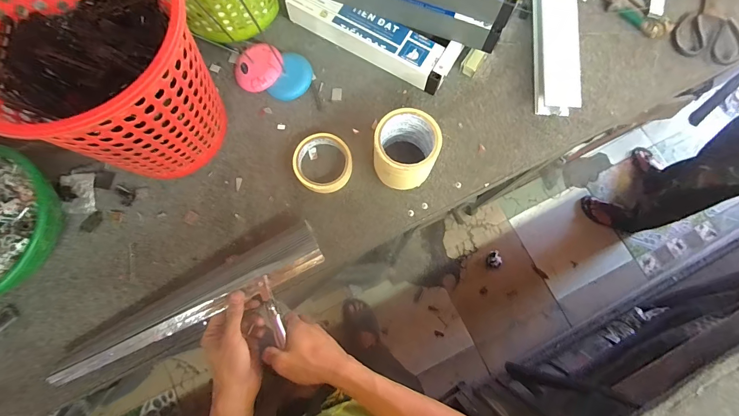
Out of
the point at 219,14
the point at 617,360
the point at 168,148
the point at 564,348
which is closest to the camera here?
the point at 168,148

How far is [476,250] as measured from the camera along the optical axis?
1576 millimetres

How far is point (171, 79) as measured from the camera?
37.8 cm

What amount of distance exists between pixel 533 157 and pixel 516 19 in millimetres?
265

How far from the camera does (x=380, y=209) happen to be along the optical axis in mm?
552

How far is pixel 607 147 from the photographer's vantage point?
1.668 m

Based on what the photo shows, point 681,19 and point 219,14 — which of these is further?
point 681,19

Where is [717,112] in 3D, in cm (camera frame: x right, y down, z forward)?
(168.9, -46.3, 169.4)

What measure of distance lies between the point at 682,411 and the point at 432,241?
1.028 metres

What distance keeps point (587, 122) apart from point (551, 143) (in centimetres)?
7.4

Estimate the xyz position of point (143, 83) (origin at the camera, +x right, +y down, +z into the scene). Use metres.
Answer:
(-0.218, -0.120, 0.336)

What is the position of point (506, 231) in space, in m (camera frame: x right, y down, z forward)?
(0.627, 0.109, 1.596)

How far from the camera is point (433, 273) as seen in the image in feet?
5.008

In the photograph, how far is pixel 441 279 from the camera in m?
1.532

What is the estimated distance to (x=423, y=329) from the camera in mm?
1448

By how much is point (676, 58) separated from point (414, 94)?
18.19 inches

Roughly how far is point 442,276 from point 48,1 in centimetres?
142.8

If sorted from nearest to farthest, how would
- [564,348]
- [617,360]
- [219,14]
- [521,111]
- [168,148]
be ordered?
[168,148] → [219,14] → [521,111] → [617,360] → [564,348]

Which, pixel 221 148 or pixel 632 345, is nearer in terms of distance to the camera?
pixel 221 148

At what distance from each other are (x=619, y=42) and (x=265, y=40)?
0.649 metres

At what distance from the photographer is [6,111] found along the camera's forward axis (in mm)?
387

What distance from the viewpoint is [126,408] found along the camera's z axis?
135.0 centimetres

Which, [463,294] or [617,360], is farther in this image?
[463,294]
